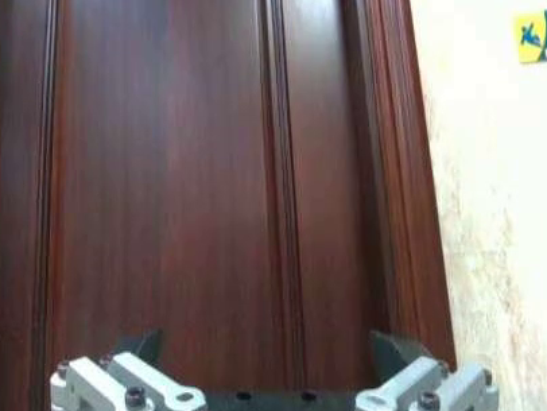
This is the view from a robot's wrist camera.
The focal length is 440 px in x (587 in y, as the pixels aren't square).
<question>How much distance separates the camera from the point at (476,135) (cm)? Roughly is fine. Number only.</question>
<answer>65</answer>
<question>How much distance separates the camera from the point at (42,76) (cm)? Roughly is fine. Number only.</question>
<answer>78</answer>
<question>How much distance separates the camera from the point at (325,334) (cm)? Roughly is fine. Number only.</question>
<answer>69</answer>
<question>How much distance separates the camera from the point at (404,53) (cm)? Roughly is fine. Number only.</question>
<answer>66</answer>
